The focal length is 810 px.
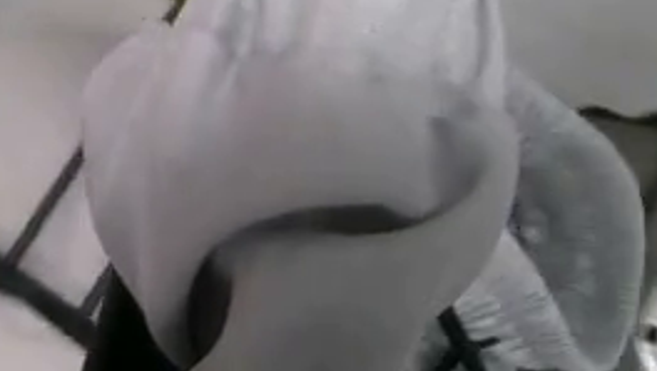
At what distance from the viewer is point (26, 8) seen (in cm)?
122.8

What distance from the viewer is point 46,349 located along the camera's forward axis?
1057 millimetres

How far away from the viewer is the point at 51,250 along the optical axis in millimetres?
1092

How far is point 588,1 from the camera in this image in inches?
43.67

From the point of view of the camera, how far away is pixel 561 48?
1095 mm

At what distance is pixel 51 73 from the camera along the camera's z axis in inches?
46.70

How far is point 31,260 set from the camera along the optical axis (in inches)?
42.82
